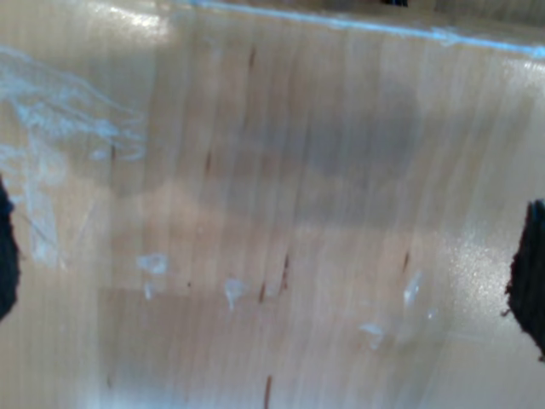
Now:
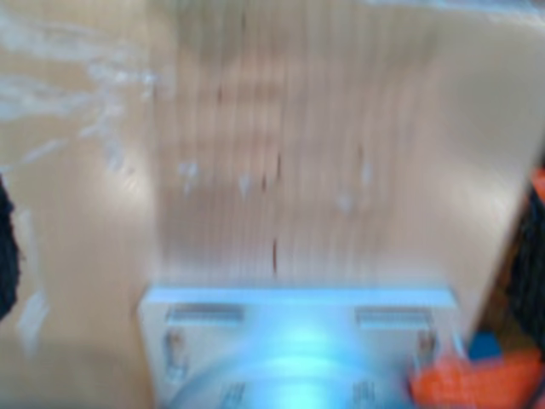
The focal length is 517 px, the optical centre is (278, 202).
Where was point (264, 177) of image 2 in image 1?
[263, 284]
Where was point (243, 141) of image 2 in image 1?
[238, 233]
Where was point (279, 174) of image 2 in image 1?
[286, 282]
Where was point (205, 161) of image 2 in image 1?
[179, 256]
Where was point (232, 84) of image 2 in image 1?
[229, 151]
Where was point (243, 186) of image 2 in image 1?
[231, 294]
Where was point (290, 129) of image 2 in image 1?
[308, 220]
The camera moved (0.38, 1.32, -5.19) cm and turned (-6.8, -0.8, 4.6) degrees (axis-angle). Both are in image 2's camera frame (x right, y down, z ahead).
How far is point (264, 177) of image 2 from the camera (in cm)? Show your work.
Same point in image 1: (263, 284)
Lens distortion: small
Without the rotation = (263, 284) rotated by (6.8, 0.8, -4.6) degrees = (274, 223)
Parallax in y = 223 - 177 = 46 px
Pixels from centre = 223 - 202 = 21 px
Depth = (focal length * move down - pixels from centre * move ahead) / parallax = (517 * 1.32 - 21 * (-5.19)) / 46 = (682.44 - (-108.99)) / 46 = 791.43 / 46 = 17.2 cm
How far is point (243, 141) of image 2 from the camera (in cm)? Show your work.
Same point in image 1: (238, 233)
Lens distortion: small
Without the rotation = (238, 233) rotated by (6.8, 0.8, -4.6) degrees = (245, 174)
Parallax in y = 174 - 141 = 33 px
Pixels from centre = 174 - 202 = -28 px
Depth = (focal length * move down - pixels from centre * move ahead) / parallax = (517 * 1.32 - (-28) * (-5.19)) / 33 = (682.44 - 145.32) / 33 = 537.12 / 33 = 16.3 cm
